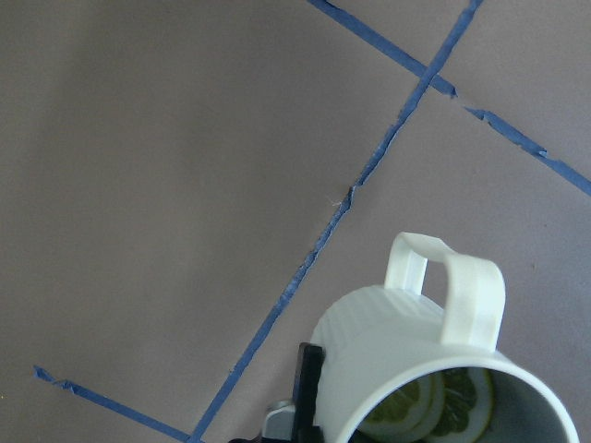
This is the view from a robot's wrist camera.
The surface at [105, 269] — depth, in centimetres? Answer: Maybe 36.8 centimetres.
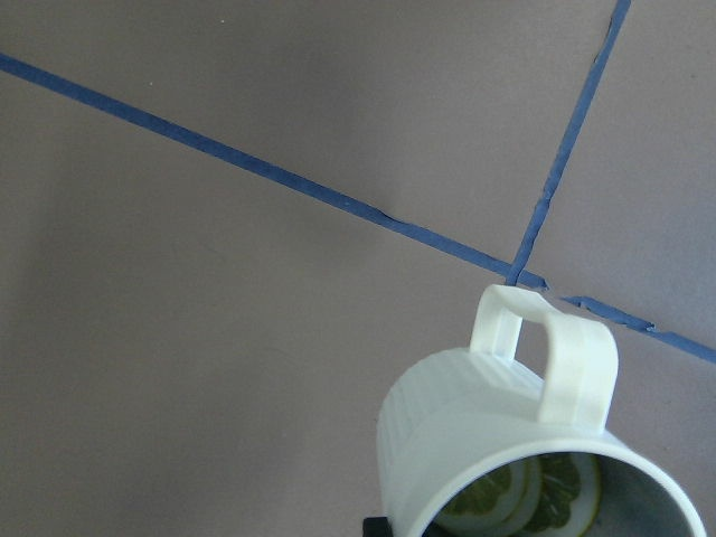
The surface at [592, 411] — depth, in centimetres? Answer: Maybe 14.0 centimetres.
